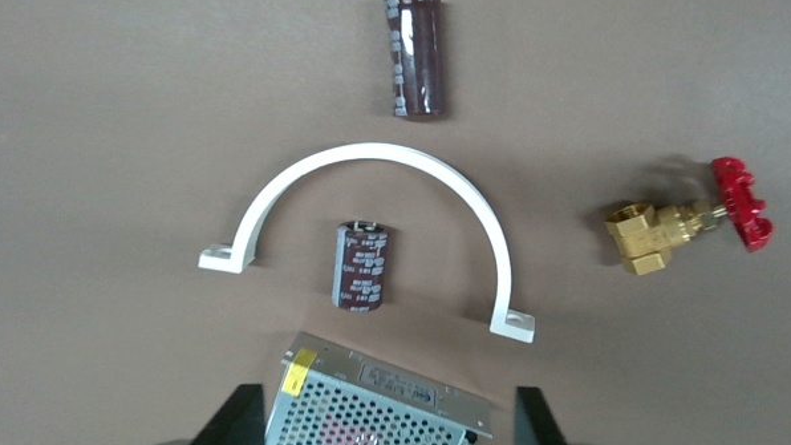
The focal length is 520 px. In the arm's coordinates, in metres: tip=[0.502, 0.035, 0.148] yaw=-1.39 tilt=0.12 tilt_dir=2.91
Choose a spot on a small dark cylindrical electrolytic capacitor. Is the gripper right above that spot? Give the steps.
Small dark cylindrical electrolytic capacitor: at (412, 8)
Where the gripper would land: (416, 279)
Error right in the picture: about 0.003 m
Error up in the picture: about 0.150 m
Picture right, in the arm's axes = (cos(yaw), sin(yaw)) = (cos(-1.39), sin(-1.39)) = (0.180, -0.984)
Picture up, in the arm's axes = (-sin(yaw), cos(yaw)) = (0.984, 0.180)
Move = error right * picture right + error up * picture up = 0.003 * (0.180, -0.984) + 0.150 * (0.984, 0.180) = (0.148, 0.024) m
Goal = tip + move = (0.502, 0.035) + (0.148, 0.024) = (0.650, 0.059) m
Distance to move = sqrt(0.148^2 + 0.024^2) = 0.150 m
Lined up (within 0.02 m)? 0.150 >= 0.02, so no
